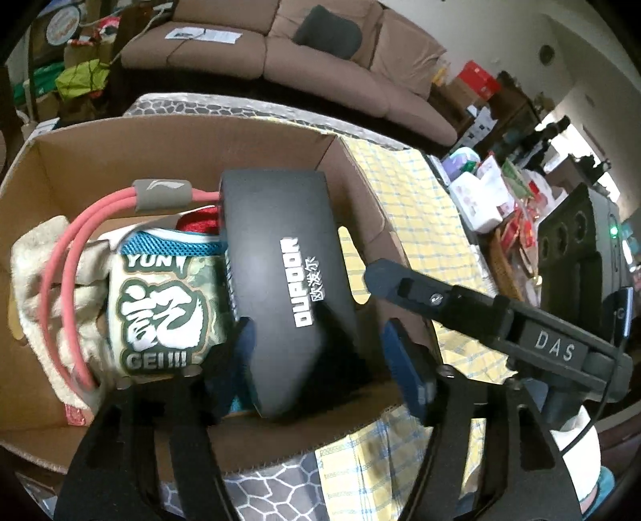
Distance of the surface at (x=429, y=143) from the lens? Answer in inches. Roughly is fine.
~51 in
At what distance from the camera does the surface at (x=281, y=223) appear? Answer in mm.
~173 mm
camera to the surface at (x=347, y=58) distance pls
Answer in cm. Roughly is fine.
~106 cm
